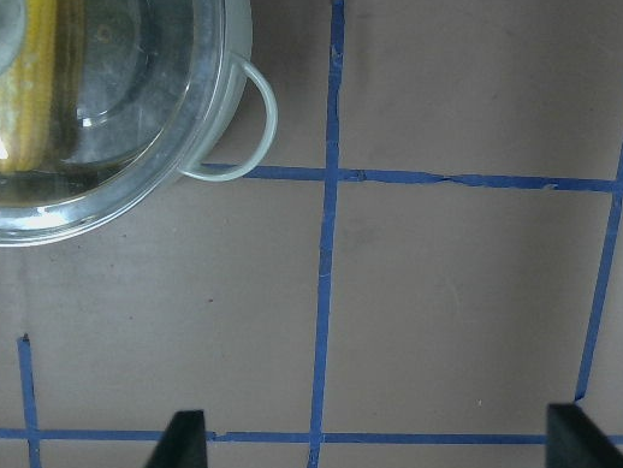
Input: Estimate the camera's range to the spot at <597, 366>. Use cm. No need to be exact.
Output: About 49 centimeters
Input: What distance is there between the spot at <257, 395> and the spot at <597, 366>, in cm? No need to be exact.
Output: About 30 centimeters
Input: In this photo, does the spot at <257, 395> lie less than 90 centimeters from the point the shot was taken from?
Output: Yes
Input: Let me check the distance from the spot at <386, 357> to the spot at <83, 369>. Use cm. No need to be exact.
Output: About 26 centimeters
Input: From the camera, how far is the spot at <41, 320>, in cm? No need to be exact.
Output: About 47 centimeters
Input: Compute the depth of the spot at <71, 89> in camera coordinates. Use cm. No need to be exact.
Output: About 36 centimeters
